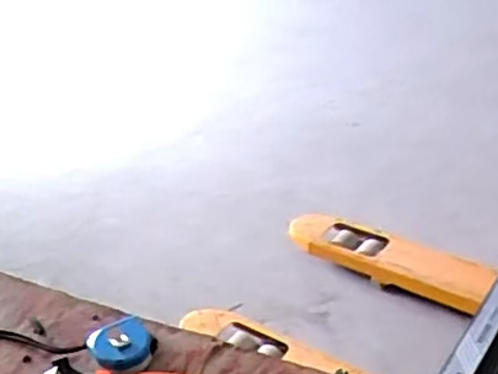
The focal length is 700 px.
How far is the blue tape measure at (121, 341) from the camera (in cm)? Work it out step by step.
Edge pixels: (85, 344), (157, 344)
Physical size ≈ 8.1 cm
Size in the image = 157 - 85 = 72 px
Depth = focal length * physical size / size in the image = 700 * 8.1 / 72 = 78.8 cm
